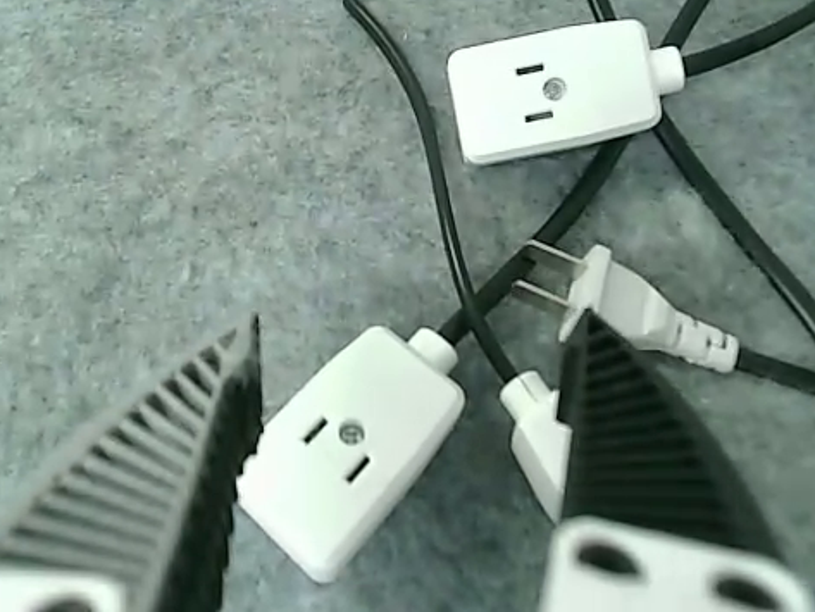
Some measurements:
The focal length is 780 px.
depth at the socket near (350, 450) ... 16 centimetres
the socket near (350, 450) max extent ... 6 centimetres
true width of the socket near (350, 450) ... 3 centimetres
